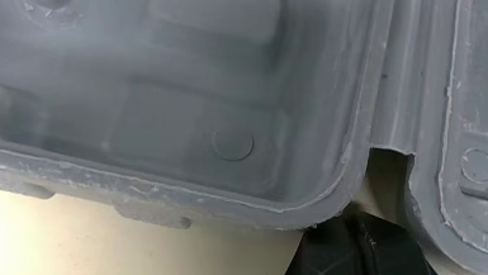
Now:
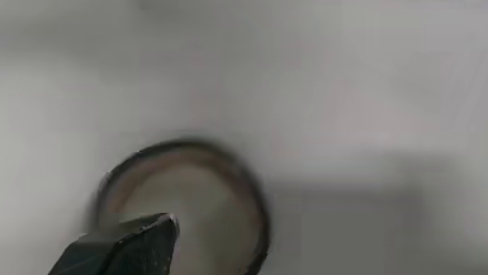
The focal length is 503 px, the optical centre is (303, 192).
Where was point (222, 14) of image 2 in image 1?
out of view
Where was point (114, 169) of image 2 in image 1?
out of view
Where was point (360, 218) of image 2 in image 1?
out of view
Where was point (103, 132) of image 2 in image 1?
out of view
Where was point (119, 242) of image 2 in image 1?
on the gripper
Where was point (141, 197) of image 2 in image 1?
out of view
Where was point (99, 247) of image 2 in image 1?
on the gripper
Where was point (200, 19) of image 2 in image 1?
out of view
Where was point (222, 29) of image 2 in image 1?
out of view
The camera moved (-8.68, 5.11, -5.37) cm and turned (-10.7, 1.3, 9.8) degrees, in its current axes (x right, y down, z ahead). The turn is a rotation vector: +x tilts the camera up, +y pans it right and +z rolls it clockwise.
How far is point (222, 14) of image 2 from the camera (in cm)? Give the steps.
In image 1: out of view, so can't triangulate
Estimated depth ≈ 12.9 cm
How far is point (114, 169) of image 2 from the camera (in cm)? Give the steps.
In image 1: out of view, so can't triangulate
Estimated depth ≈ 12.0 cm
